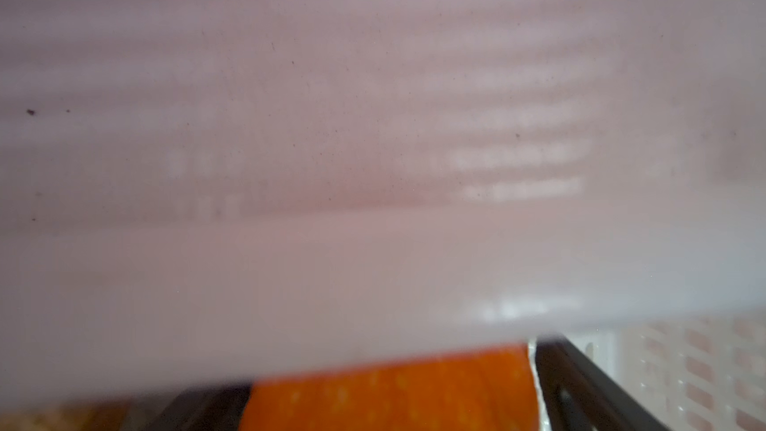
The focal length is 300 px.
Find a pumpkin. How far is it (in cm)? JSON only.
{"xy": [321, 414], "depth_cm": 5.8}
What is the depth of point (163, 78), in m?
0.120
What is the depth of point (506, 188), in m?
0.139
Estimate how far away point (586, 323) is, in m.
0.143
